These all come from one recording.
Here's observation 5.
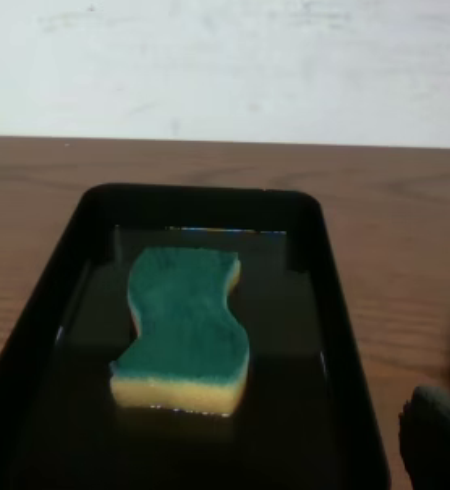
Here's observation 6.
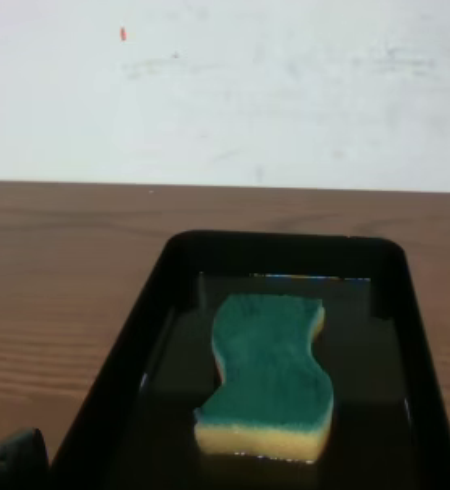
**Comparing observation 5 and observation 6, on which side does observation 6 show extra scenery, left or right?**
left

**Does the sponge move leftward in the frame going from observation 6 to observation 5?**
yes

